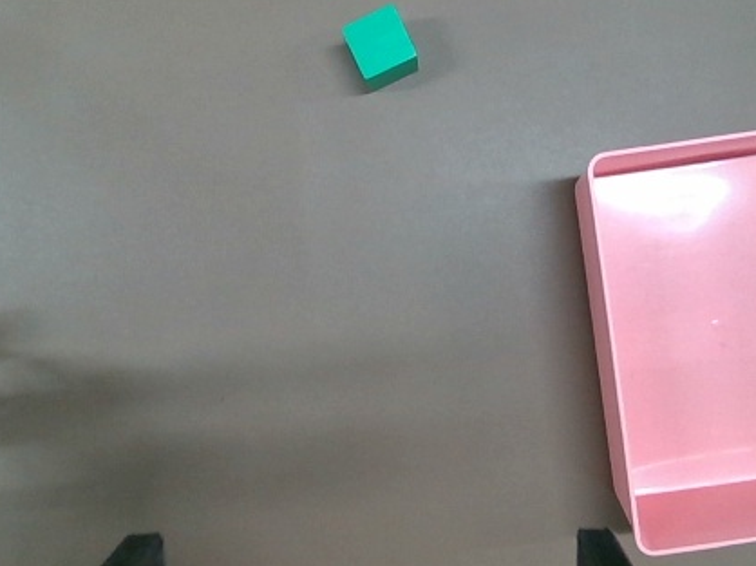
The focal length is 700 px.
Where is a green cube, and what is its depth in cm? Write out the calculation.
Pixel: (380, 44)
Opposite edges: (366, 15), (396, 78)
Apparent size = sqrt((396 - 366)**2 + (78 - 15)**2) = 70 px
Real size ~ 5.7 cm
Distance from the camera = focal length * real size / apparent size = 700 * 5.7 / 70 = 57.0 cm
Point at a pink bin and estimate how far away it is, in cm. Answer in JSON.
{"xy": [749, 255], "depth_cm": 63.4}
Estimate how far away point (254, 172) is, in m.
0.639
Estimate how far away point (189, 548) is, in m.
0.662
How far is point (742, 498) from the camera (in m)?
0.615
